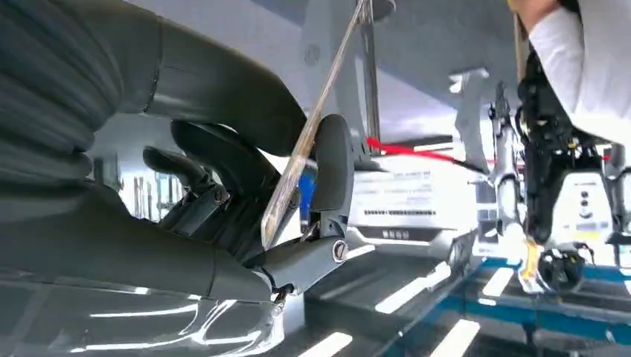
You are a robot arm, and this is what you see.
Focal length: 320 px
which one is more distant the spot at pixel (338, 103) or the spot at pixel (409, 47)
(A) the spot at pixel (409, 47)
(B) the spot at pixel (338, 103)
(A)
Which is at a greater distance from the camera, the spot at pixel (562, 257) or the spot at pixel (411, 215)?
(A) the spot at pixel (562, 257)
(B) the spot at pixel (411, 215)
(B)
For this image, determine the depth of the spot at pixel (271, 26).
(A) 777 cm
(B) 406 cm
(C) 212 cm
(C)
Could you check if the spot at pixel (474, 159) is closer to the camera than 200 cm?
(A) No
(B) Yes
(A)
Report the depth value at the spot at pixel (475, 73).
(A) 160 cm
(B) 611 cm
(C) 312 cm
(C)
Could you work out the distance between the spot at pixel (409, 47) and the spot at pixel (271, 26)?
(A) 65 cm
(B) 39 cm
(C) 185 cm
(D) 110 cm
(D)
